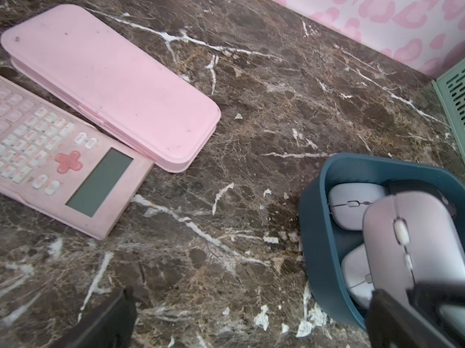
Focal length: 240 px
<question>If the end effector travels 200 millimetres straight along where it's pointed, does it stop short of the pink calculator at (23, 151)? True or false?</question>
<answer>False</answer>
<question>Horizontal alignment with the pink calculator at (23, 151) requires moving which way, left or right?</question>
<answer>The pink calculator at (23, 151)? left.</answer>
